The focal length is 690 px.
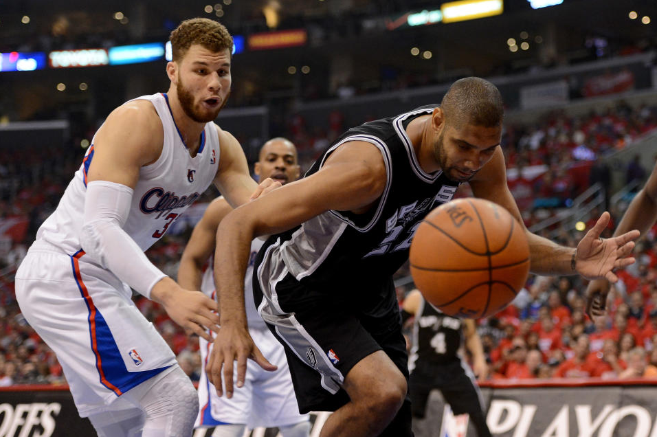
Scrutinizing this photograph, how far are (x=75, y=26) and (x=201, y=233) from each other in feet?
104

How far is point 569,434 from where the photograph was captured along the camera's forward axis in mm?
5095

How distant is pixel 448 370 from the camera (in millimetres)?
6157

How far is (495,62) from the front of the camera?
29886 mm

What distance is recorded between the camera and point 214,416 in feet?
15.1

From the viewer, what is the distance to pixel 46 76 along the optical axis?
101 ft

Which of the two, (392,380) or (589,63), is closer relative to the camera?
(392,380)

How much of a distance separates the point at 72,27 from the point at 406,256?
109 feet

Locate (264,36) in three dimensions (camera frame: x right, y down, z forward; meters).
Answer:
(-2.55, -7.31, 27.64)

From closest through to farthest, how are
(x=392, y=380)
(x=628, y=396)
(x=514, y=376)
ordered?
(x=392, y=380) → (x=628, y=396) → (x=514, y=376)

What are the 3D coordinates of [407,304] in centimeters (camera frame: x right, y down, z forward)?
(78, 85, 685)

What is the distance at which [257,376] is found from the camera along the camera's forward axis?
4690 mm

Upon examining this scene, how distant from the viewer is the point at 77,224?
319 centimetres

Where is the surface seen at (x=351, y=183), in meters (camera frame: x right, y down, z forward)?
(0.09, -0.13, 2.65)

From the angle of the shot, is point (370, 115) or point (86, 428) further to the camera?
point (370, 115)

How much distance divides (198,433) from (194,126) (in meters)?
3.47

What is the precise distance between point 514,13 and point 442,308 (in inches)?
932

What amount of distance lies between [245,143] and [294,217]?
961 inches

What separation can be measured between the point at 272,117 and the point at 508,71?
9371 millimetres

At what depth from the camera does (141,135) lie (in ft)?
9.96

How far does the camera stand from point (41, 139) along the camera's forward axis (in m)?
29.7

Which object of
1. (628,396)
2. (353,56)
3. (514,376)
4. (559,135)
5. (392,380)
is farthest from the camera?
(353,56)

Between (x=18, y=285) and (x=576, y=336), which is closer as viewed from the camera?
(x=18, y=285)
